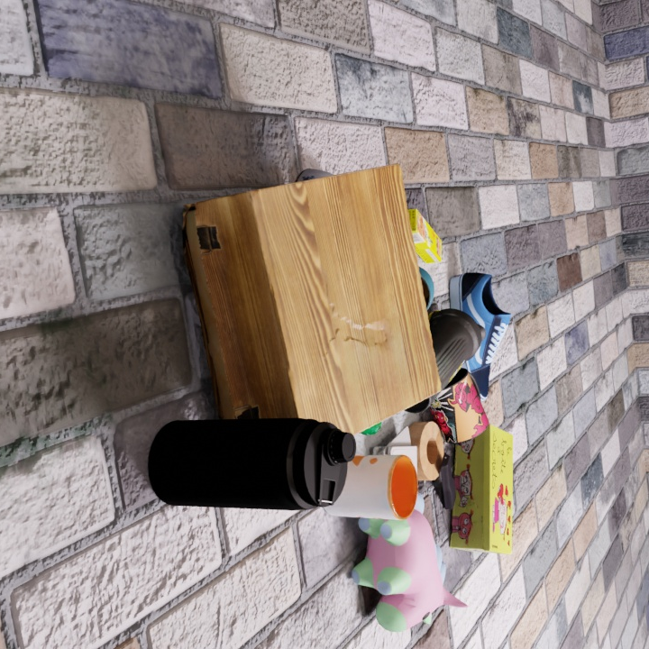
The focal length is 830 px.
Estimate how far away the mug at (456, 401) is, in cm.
138.0
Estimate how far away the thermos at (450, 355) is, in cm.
132.8
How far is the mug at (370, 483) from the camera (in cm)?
108.0
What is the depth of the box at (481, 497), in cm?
148.6
